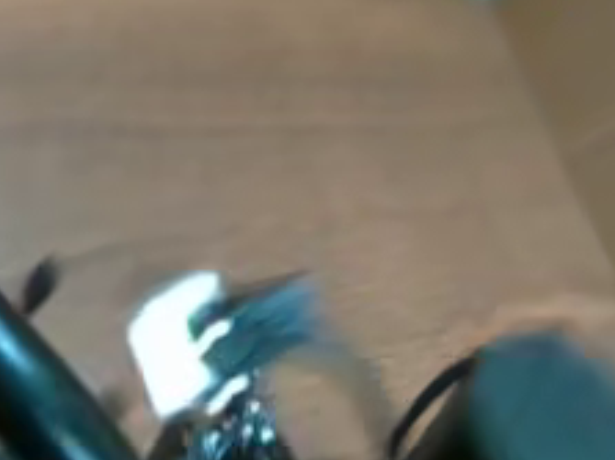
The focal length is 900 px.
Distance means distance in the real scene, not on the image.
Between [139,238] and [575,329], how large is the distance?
508 mm

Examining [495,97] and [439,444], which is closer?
[439,444]

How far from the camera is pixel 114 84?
2.282ft

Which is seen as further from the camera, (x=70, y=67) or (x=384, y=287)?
(x=384, y=287)

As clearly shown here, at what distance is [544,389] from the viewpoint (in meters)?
0.291

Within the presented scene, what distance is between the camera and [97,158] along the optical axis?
65.9cm

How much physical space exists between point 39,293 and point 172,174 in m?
0.156

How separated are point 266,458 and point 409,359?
71.2 cm

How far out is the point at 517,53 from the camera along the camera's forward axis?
1.122 metres

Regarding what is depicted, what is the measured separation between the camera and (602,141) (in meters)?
1.055

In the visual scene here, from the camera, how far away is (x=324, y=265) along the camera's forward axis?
764 mm

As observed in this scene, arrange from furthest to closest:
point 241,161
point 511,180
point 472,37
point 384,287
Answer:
1. point 472,37
2. point 511,180
3. point 384,287
4. point 241,161

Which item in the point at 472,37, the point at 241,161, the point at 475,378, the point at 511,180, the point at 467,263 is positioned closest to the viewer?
the point at 475,378

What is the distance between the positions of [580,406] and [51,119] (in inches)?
18.38

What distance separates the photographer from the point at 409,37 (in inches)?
38.83

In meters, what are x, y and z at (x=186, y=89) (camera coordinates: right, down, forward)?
(-0.103, -0.119, 0.743)

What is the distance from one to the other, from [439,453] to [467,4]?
880mm

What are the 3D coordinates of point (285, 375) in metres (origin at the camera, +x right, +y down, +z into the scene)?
(-0.019, 0.109, 0.694)

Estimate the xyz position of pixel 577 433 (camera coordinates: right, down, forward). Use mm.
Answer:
(82, 62, 288)

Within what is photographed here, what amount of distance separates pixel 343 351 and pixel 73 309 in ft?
0.780

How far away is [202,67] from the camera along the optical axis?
0.764 meters

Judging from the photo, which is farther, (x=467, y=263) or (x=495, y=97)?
(x=495, y=97)

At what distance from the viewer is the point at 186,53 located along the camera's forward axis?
0.759 m
